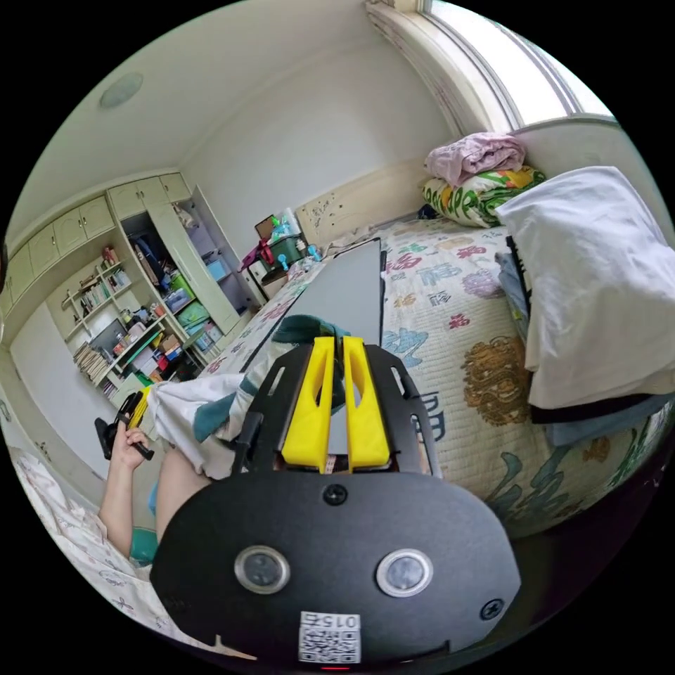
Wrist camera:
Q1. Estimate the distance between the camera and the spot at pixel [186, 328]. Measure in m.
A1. ~3.25 metres.

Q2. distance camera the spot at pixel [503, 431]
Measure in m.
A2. ~0.28 metres.

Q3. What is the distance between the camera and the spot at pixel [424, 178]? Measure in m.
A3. ~2.17 metres.

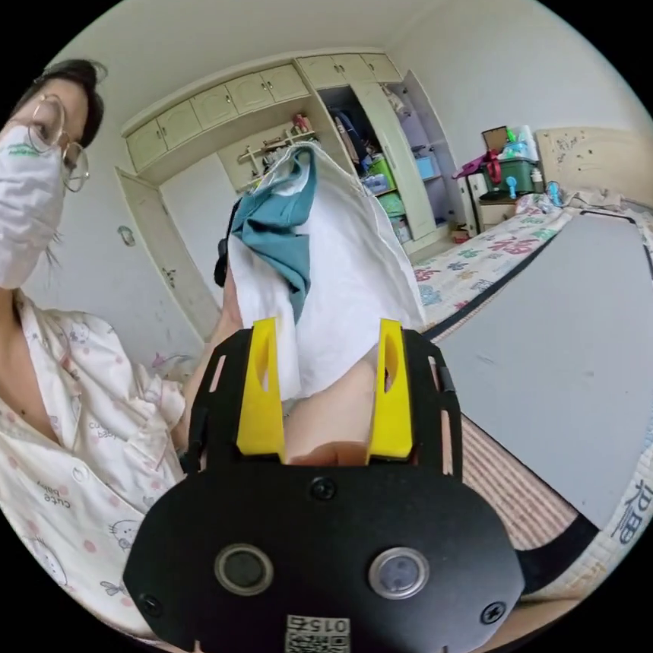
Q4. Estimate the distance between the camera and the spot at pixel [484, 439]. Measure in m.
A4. ~0.33 metres.

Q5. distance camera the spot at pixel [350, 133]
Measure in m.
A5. ~2.77 metres.

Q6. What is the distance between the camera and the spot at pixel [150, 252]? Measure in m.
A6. ~2.32 metres.

